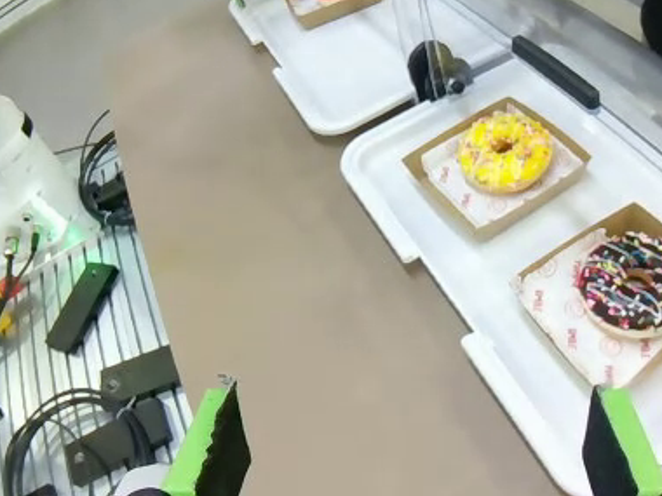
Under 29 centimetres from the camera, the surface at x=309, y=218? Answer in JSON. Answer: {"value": false}
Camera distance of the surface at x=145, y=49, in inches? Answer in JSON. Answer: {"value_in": 41}
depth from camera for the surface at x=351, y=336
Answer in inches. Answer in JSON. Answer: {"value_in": 22}
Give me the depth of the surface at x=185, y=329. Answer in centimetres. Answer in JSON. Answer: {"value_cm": 63}
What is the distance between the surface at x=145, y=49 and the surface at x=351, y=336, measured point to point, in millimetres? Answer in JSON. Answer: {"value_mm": 729}
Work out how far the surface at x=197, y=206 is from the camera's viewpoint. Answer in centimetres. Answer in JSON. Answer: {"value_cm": 74}
